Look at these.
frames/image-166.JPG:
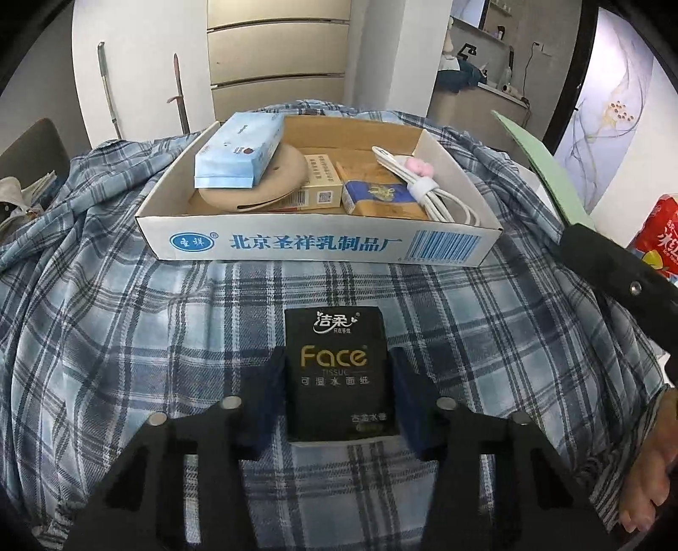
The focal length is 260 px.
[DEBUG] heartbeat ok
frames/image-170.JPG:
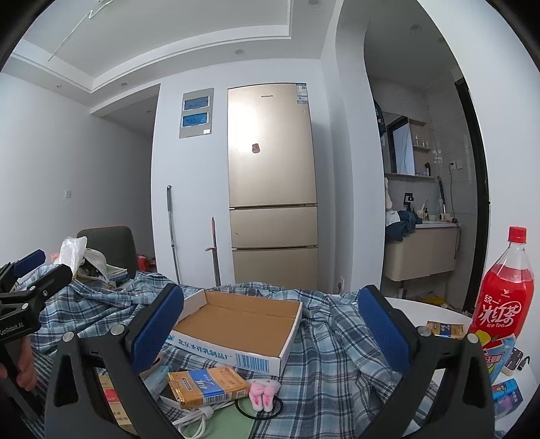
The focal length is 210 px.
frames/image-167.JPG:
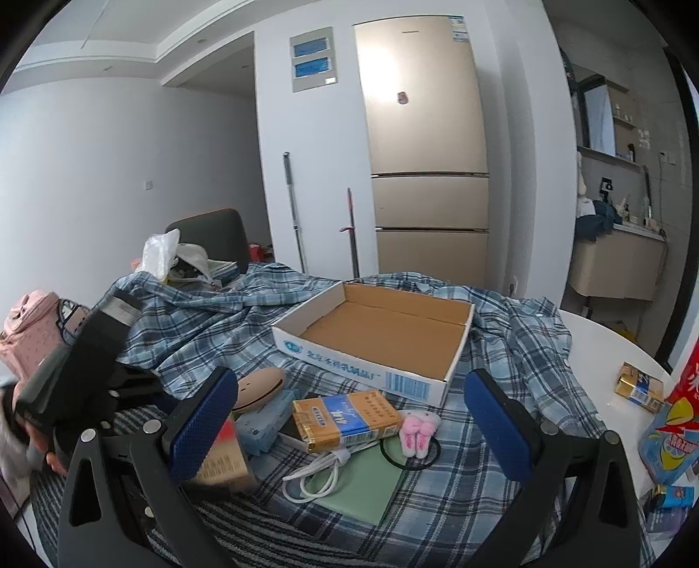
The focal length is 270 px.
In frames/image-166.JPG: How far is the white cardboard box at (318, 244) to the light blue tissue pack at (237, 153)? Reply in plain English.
About 0.074m apart.

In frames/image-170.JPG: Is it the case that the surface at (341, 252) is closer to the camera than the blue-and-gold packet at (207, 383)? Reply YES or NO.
NO

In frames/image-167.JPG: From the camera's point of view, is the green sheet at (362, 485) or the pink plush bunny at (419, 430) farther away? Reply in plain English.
the pink plush bunny

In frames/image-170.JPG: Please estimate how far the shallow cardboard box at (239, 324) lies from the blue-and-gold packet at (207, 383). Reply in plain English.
They're about 0.208m apart.

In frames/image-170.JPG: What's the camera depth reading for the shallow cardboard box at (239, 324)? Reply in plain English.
I'd say 0.385m.

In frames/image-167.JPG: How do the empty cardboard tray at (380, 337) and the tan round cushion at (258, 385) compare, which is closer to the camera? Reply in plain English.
The tan round cushion is nearer.

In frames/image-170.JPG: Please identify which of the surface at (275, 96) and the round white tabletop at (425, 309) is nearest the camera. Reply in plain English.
I'd say the round white tabletop at (425, 309).

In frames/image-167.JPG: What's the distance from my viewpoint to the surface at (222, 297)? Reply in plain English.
The camera is 0.459m from the surface at (222, 297).

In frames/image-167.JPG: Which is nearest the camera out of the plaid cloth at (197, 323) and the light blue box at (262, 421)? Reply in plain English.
The light blue box is closer.

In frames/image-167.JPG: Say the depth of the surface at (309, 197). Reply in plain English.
Roughly 1.770m from the viewpoint.

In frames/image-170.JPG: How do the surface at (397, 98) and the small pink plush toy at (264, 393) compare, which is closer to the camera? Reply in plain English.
The small pink plush toy at (264, 393) is closest.

